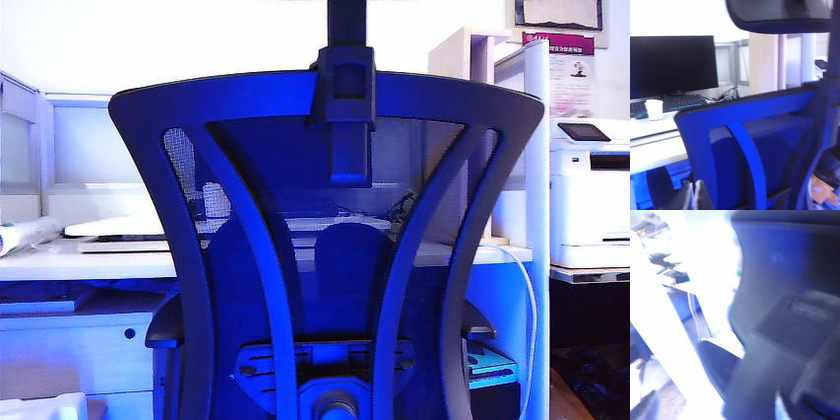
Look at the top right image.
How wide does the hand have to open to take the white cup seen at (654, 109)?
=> Maybe 72 millimetres.
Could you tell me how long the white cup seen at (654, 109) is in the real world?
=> It measures roughly 102 millimetres.
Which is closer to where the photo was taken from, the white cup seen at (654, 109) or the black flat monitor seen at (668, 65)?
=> the white cup
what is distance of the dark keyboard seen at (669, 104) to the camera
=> It's 1159 millimetres away.
